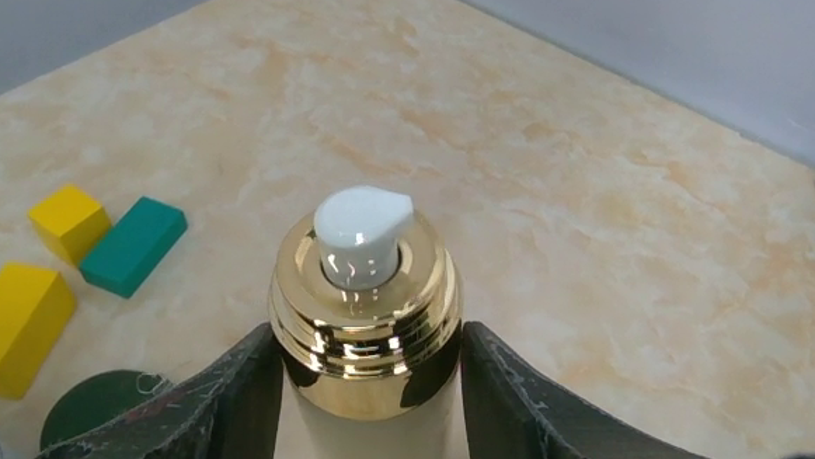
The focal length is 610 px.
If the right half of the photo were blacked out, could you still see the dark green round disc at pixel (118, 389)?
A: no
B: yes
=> B: yes
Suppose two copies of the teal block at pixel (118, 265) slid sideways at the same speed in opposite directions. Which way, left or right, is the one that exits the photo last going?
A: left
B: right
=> B: right
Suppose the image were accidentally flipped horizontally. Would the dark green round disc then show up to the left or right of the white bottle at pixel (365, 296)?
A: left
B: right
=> B: right
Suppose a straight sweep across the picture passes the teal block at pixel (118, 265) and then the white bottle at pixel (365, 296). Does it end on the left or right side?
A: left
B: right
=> B: right
